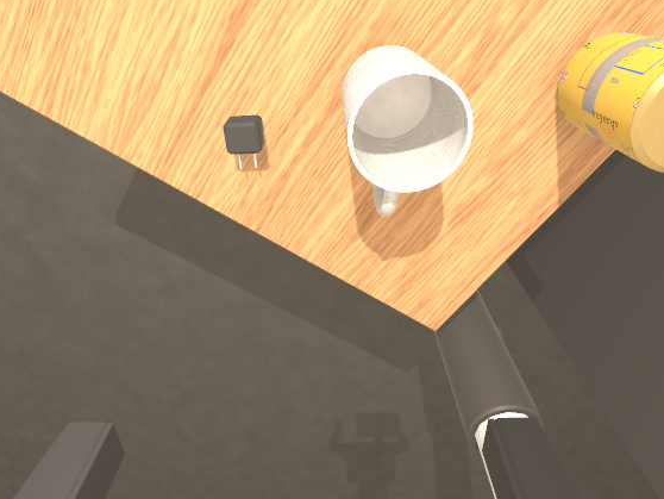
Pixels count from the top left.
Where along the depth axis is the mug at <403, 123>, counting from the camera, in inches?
14.9 inches

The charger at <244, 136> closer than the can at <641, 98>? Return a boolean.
False

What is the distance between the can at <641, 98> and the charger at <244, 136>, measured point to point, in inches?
10.5 inches

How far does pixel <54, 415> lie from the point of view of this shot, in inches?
56.5 inches

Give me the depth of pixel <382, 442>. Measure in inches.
59.8 inches

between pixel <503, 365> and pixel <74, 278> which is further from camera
Pixel <74, 278>

